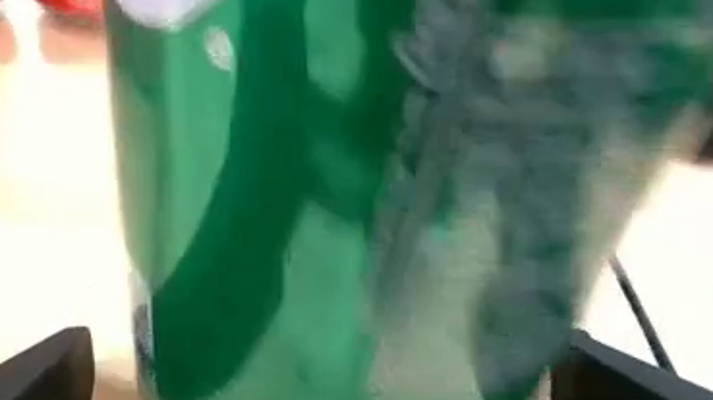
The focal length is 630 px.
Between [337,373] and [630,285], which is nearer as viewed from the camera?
[337,373]

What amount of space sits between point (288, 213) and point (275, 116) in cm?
1.1

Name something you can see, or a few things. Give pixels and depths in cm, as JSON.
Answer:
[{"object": "green can", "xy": [300, 192], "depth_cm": 6.5}]

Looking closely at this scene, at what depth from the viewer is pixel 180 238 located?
0.238 feet

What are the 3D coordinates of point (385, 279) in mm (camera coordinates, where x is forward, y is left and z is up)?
(70, -3, -9)

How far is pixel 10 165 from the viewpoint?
0.518ft

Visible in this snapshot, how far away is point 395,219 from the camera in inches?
2.60

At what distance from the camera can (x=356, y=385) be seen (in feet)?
0.252

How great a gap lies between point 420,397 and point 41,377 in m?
0.050

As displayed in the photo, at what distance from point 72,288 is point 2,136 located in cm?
6.8

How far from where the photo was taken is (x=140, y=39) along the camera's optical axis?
6.4cm

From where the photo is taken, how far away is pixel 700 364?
0.608 feet

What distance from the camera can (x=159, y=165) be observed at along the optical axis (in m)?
0.070

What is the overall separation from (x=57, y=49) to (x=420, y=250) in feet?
0.644

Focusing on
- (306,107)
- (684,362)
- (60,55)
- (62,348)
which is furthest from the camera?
(60,55)

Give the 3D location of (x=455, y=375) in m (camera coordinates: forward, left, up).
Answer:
(0.079, -0.012, -0.022)

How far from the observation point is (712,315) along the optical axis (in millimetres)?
204

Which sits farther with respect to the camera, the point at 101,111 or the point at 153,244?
the point at 101,111
